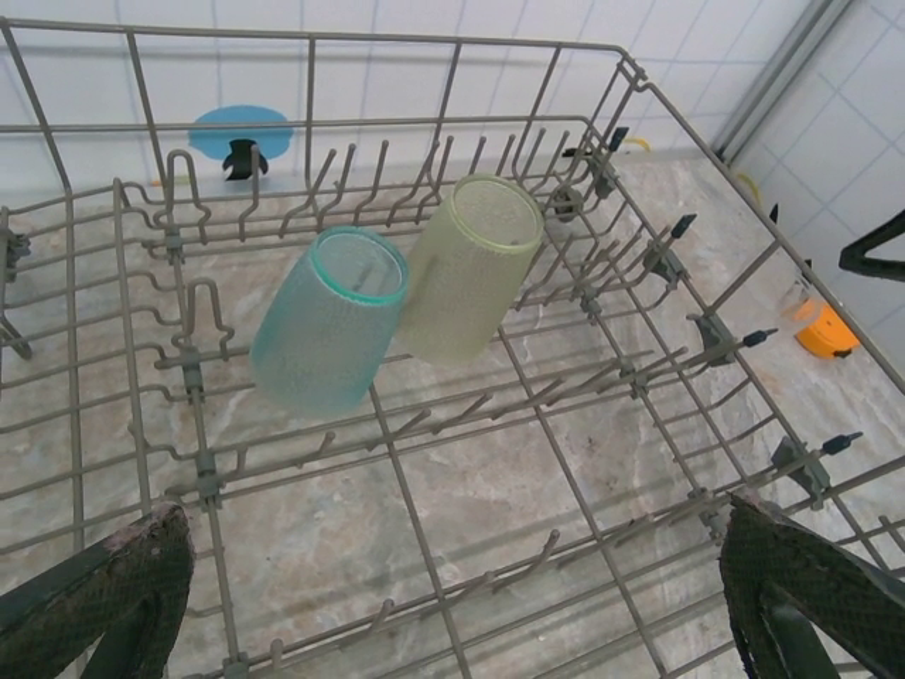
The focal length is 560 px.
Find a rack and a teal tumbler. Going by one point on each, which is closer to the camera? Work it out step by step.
Rack: pixel (108, 409), depth ≈ 35.7 cm
Teal tumbler: pixel (325, 333), depth ≈ 28.4 cm
Depths: 28.4 < 35.7
Closer to the camera: teal tumbler
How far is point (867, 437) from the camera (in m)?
0.496
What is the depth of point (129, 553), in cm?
7.7
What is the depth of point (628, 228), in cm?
59.3
